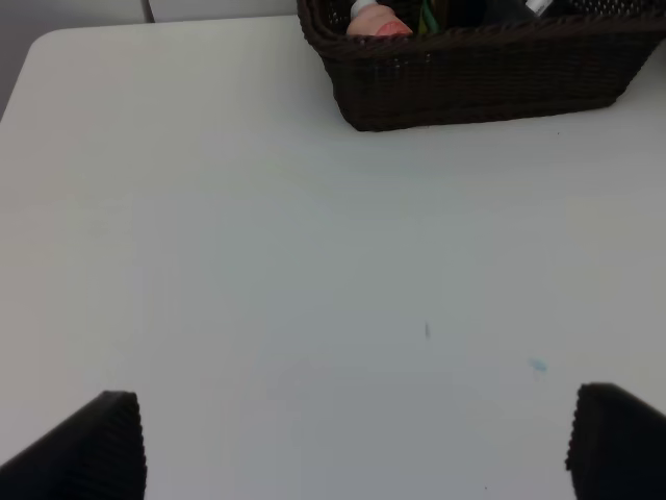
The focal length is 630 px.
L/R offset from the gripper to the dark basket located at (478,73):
10.0 cm to the right.
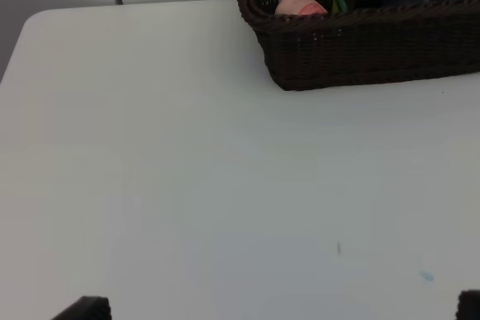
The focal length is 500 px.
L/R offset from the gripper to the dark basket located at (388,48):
11.0 cm to the right.
